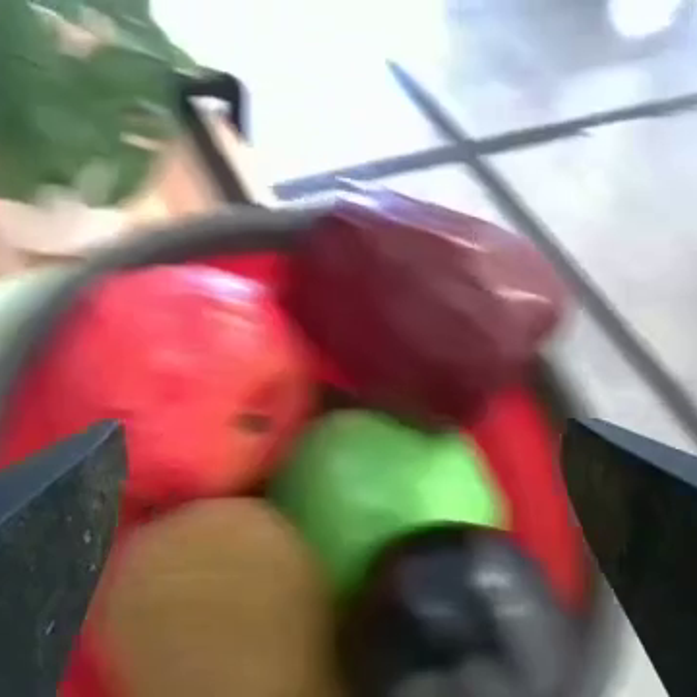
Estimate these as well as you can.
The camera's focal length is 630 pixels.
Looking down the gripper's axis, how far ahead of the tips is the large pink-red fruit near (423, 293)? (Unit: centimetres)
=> 6.9 cm
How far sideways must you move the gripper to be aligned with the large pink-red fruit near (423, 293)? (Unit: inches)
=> 0.9 in right
